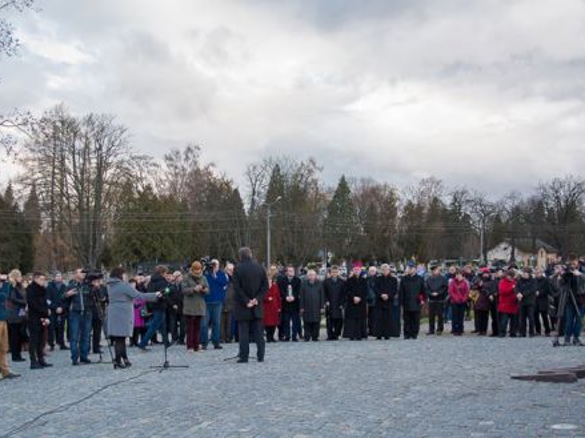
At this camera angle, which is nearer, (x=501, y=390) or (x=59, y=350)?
(x=501, y=390)

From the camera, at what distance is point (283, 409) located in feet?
29.6

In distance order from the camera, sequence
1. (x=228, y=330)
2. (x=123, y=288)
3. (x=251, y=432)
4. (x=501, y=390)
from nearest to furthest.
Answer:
(x=251, y=432) < (x=501, y=390) < (x=123, y=288) < (x=228, y=330)

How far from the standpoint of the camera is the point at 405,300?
21.2 metres

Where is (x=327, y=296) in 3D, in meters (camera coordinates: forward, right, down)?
(21.30, 0.94, 2.10)

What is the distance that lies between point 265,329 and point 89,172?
123ft

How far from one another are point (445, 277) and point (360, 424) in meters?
14.9

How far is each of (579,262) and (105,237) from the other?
1856 inches

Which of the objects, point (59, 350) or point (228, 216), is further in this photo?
point (228, 216)

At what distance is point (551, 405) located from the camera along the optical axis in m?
8.77

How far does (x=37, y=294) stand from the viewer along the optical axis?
50.5 ft

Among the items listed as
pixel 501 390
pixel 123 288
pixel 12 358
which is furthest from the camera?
pixel 12 358

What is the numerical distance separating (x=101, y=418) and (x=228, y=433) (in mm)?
2018

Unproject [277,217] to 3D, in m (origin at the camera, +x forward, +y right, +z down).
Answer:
(74.51, -1.40, -0.13)

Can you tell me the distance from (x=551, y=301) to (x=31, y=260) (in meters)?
63.7

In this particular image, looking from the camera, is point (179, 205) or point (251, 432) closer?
point (251, 432)

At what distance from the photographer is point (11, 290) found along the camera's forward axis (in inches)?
608

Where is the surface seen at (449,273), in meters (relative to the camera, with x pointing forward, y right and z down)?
(24.64, 4.89, 1.70)

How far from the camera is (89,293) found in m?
16.1

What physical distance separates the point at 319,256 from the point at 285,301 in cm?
5825

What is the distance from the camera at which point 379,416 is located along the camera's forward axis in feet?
27.7

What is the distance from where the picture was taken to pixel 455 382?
10976 mm

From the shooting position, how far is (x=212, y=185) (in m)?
75.4
